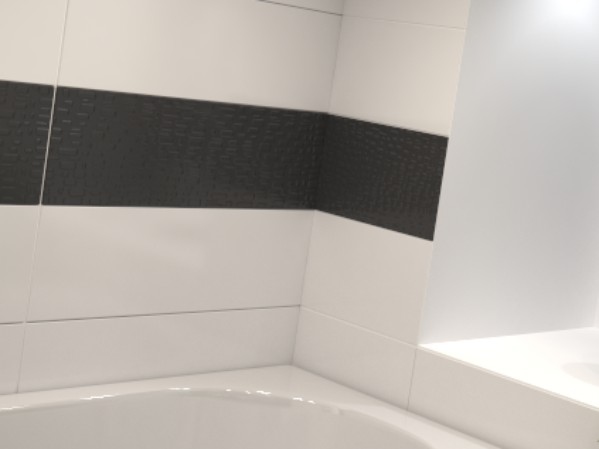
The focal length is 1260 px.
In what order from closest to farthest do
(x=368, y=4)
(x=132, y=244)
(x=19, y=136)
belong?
1. (x=19, y=136)
2. (x=132, y=244)
3. (x=368, y=4)

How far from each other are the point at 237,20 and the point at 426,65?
1.68ft

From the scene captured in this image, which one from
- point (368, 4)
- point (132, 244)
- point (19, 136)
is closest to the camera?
point (19, 136)

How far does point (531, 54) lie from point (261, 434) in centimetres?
126

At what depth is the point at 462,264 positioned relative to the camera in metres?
3.39

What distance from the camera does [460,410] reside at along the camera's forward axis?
3.21 m

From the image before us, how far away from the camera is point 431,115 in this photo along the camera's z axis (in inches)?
129

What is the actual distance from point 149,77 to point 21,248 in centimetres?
52

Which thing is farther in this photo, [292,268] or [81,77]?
[292,268]

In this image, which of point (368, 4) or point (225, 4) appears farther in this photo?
point (368, 4)

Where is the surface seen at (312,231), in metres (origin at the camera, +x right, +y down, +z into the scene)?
(0.04, 0.02, 3.60)

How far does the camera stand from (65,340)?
10.2 ft

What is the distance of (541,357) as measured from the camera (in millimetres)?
3372

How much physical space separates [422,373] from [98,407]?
0.83 meters

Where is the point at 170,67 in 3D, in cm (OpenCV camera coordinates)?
(-32, -39, 315)

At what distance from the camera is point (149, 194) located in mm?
3190

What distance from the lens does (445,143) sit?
325 cm

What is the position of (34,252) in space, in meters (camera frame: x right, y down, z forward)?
(-0.62, 0.06, 3.00)

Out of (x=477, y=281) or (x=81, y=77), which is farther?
(x=477, y=281)

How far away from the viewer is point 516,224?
352 centimetres

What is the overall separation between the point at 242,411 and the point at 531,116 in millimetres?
1129

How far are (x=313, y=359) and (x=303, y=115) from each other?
69 centimetres

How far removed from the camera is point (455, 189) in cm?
330
